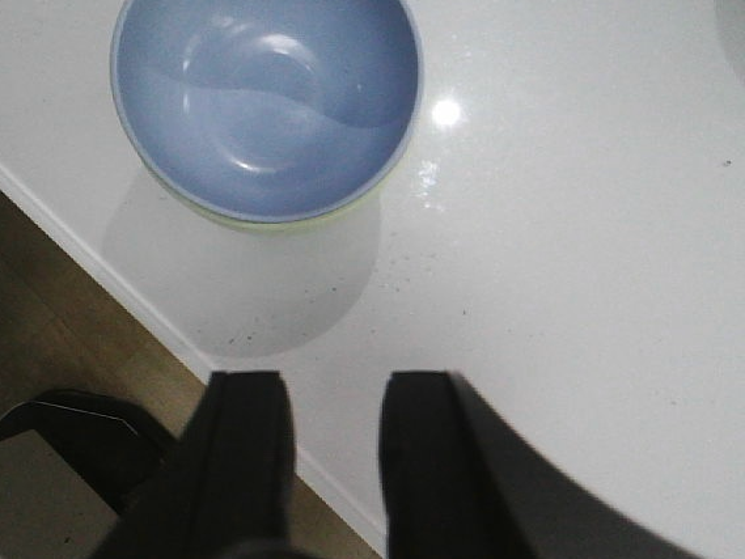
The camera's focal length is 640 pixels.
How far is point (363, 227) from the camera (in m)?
0.336
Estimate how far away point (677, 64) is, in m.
0.372
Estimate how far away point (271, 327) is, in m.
0.318
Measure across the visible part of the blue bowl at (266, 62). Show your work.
Physical span ≈ 13.3 cm
Edge pixels: (113, 85), (418, 85)
Span in pixels = 418 − 113 = 305 px
